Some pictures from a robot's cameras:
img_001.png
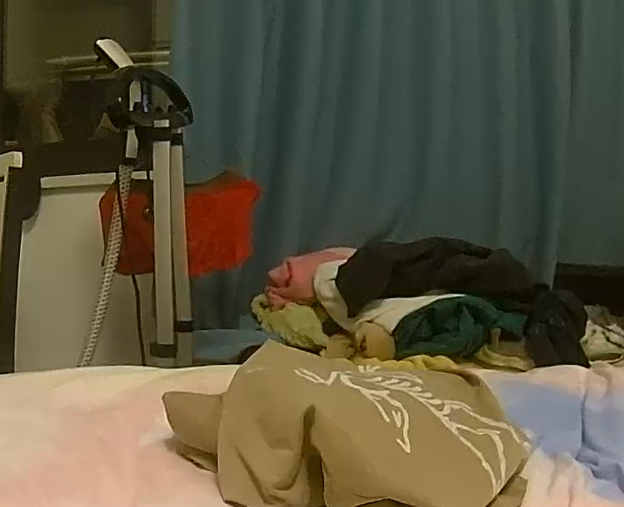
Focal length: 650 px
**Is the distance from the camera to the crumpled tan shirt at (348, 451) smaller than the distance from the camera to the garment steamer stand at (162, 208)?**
yes

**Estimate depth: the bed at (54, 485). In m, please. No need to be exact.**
Close to 0.5 metres.

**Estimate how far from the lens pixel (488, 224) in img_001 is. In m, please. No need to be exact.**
Estimated at 1.7 metres.

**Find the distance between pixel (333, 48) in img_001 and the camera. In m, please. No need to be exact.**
Approximately 1.6 metres.

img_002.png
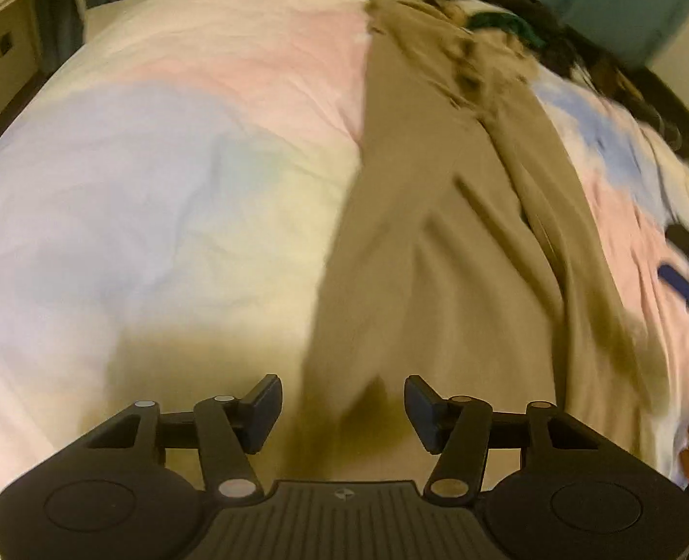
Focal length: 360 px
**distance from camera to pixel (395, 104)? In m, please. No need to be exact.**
The depth is 0.3 metres.

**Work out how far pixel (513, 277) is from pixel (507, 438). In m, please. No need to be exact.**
Close to 0.2 metres.

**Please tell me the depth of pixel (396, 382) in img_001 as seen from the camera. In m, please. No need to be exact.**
Estimated at 0.5 metres.

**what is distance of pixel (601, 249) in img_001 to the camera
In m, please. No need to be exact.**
It's about 1.7 metres away.

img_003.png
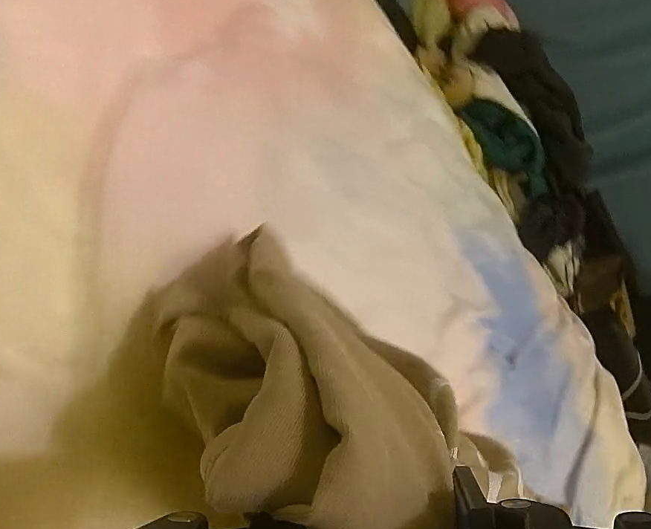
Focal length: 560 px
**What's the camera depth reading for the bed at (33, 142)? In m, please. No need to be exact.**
Approximately 0.2 metres.

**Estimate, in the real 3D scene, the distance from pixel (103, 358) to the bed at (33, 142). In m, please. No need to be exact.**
Around 0.1 metres.

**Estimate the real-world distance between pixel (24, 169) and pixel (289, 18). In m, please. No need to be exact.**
I get 0.3 metres.

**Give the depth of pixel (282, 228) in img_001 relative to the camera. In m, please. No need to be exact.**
I'd say 1.6 metres.

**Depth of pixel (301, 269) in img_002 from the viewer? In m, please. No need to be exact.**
It's about 0.2 metres away.

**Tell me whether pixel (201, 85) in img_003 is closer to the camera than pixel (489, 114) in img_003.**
yes

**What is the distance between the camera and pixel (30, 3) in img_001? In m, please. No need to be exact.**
Close to 1.7 metres.

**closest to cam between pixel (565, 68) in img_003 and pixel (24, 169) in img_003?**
That's pixel (24, 169) in img_003.

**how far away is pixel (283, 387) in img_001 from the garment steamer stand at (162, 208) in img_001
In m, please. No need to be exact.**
Around 0.8 metres.

